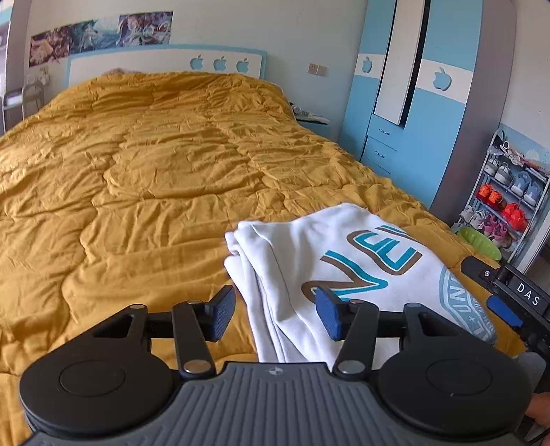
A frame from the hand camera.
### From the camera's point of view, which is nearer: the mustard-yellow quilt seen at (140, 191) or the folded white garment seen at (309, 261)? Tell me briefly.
The folded white garment.

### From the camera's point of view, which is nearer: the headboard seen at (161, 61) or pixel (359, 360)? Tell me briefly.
Pixel (359, 360).

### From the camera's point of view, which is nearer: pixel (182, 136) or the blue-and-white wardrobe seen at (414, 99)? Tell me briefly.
Pixel (182, 136).

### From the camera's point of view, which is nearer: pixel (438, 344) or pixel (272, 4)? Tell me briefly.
Pixel (438, 344).

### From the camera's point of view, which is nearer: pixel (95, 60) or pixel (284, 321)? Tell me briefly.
Pixel (284, 321).

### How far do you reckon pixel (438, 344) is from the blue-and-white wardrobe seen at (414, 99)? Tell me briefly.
I'd say 1802 millimetres.

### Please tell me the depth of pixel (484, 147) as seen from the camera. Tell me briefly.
About 1290 millimetres from the camera.

